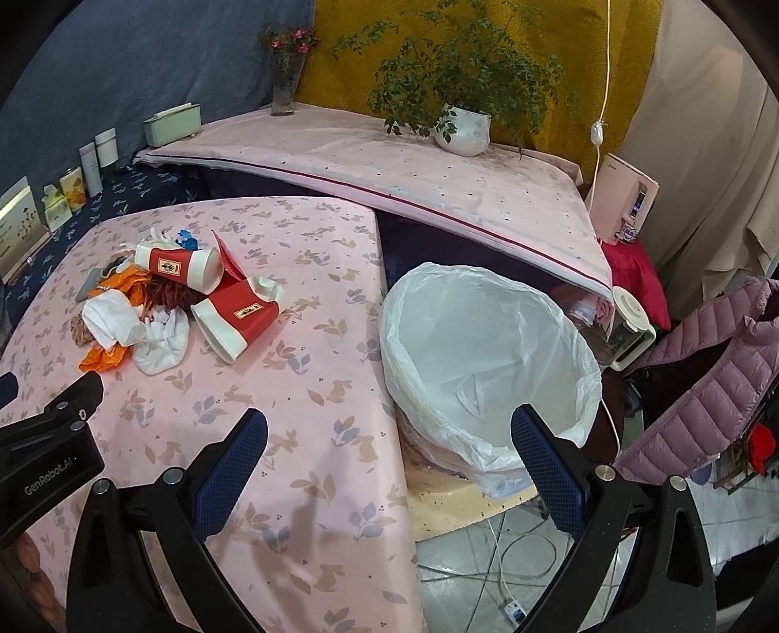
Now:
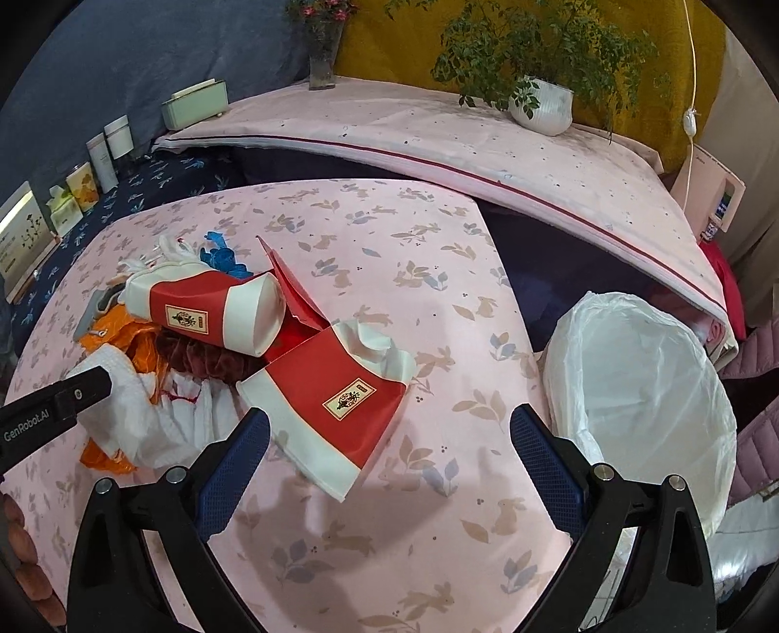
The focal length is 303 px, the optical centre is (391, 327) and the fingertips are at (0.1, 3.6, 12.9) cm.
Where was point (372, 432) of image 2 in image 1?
[256, 323]
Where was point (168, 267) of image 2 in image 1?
[159, 243]
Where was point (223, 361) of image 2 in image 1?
[185, 294]
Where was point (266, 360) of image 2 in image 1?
[209, 295]
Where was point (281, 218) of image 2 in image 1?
[231, 223]
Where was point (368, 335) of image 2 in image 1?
[264, 281]
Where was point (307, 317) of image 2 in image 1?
[234, 273]
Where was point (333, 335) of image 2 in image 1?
[246, 282]
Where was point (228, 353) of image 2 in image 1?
[188, 290]
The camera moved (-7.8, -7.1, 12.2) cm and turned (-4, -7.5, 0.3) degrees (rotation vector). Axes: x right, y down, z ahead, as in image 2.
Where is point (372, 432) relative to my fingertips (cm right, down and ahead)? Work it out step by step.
In image 1: (256, 323)
Lens distortion: small
With the camera's turn undone = (256, 323) rotated by (4, 7.5, -0.3) degrees = (301, 303)
Parallax in y = 303 - 432 = -129 px
Pixels from centre = 303 - 327 = -24 px
Depth = (focal length * move down - pixels from centre * move ahead) / parallax = (303 * (-7.1) - (-24) * 12.2) / (-129) = (-2151.3 - (-292.8)) / (-129) = -1858.5 / (-129) = 14.4 cm
Right of the camera ~ -0.9 cm
Down from the camera ~ 5.2 cm
From the fingertips = (right, down, depth) - fingertips = (-0.9, 5.2, 14.4) - (0.1, 3.6, 12.9) = (-1.0, 1.6, 1.5) cm
Is that point where the fingertips would close? no
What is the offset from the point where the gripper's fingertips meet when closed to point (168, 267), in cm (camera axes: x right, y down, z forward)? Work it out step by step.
In image 1: (159, 243)
Lens distortion: too large to triangulate
Depth by eye ~ 14.6 cm
Right of the camera ~ -13.7 cm
Down from the camera ~ -3.7 cm
From the fingertips = (right, down, depth) - fingertips = (-13.7, -3.7, 14.6) - (0.1, 3.6, 12.9) = (-13.8, -7.3, 1.7) cm
Is that point where the fingertips would close? no
